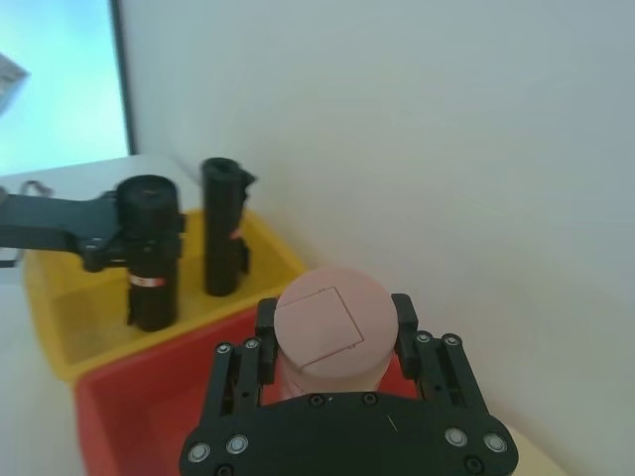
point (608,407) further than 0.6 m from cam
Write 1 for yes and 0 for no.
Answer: 0
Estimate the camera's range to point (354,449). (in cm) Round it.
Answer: 10 cm.
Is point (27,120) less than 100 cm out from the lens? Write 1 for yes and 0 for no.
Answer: 1
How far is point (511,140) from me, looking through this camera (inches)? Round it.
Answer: 10 in.
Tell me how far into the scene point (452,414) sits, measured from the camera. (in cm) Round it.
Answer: 11 cm.
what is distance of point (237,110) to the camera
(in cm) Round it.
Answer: 52 cm.
